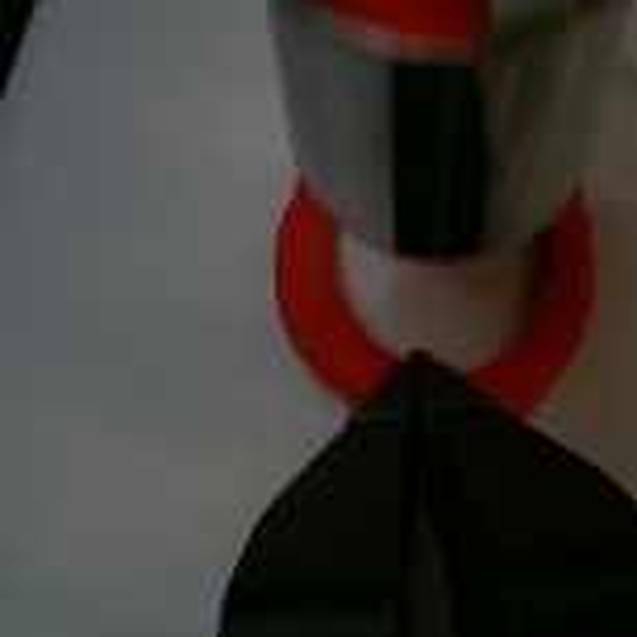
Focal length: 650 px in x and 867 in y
the surface at (264, 355) camera distance	15.8 cm
the surface at (64, 89) distance from lens	18.8 cm
front-most of the surface at (543, 593), the surface at (72, 443)	the surface at (543, 593)
camera range to the surface at (102, 518)	15.0 cm
nearest pick (the surface at (264, 539), the surface at (251, 193))	the surface at (264, 539)
